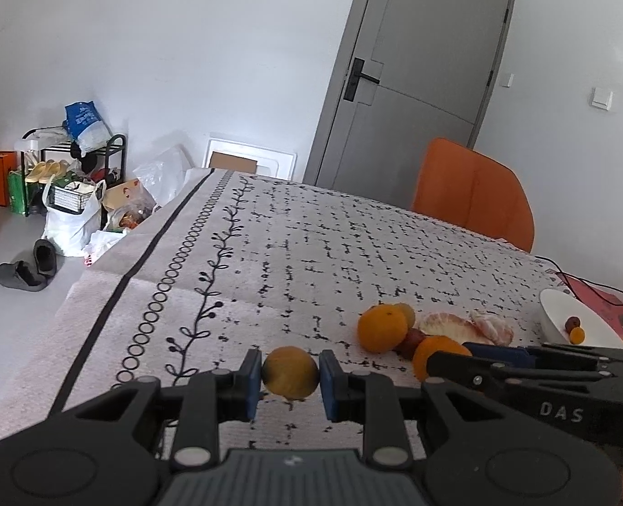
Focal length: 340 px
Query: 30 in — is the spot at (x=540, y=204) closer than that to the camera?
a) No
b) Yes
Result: a
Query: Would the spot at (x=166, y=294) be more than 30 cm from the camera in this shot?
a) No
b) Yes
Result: a
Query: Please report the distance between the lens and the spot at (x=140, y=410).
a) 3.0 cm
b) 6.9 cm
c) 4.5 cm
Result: b
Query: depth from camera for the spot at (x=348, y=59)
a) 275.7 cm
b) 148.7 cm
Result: b
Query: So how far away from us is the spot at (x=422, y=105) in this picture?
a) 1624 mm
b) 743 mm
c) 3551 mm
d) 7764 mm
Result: a
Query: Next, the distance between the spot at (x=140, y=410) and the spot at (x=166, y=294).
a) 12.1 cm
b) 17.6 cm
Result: b
